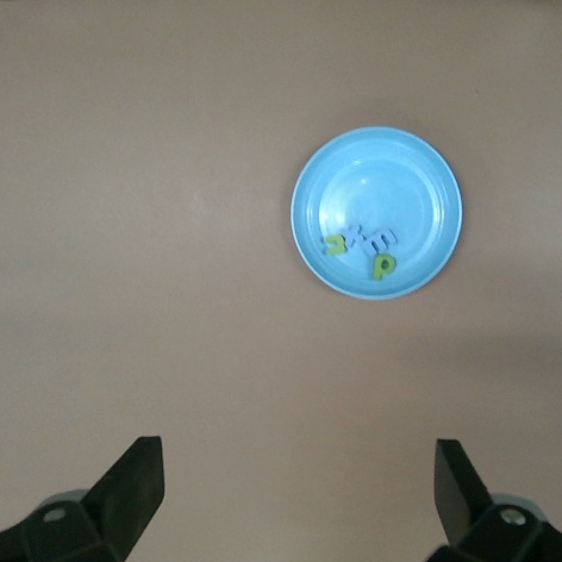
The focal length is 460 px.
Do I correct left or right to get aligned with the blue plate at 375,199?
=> right
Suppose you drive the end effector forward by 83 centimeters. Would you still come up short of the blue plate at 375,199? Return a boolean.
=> false
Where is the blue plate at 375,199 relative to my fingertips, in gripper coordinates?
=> 6.8 centimeters right, 13.8 centimeters up, 40.9 centimeters forward
